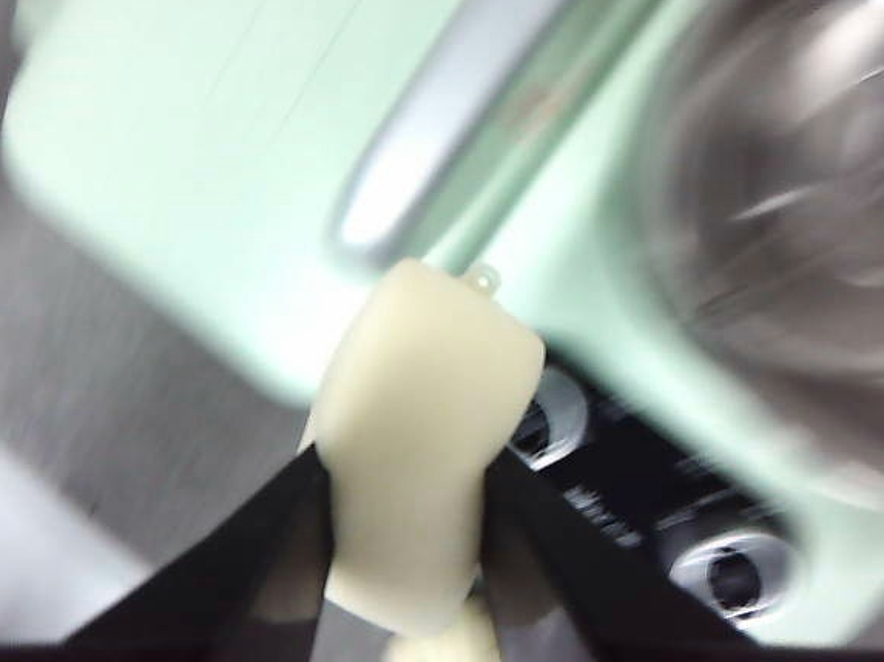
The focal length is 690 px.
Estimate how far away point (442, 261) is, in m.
0.215
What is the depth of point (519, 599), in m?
0.091
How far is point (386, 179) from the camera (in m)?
0.176
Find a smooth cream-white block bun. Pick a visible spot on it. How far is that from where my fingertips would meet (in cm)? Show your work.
Where the fingertips would meet: at (408, 456), depth ≈ 12.3 cm
Smooth cream-white block bun: at (432, 372), depth ≈ 11.4 cm
Ahead = object depth − fingertip depth = 11.4 − 12.3 = -0.9 cm
Right of the fingertips ≈ 0.4 cm
Down from the fingertips ≈ -1.6 cm
Straight-line distance = √(ahead² + right² + down²) = √((-0.9)² + 0.4² + (-1.6)²) = 1.9 cm
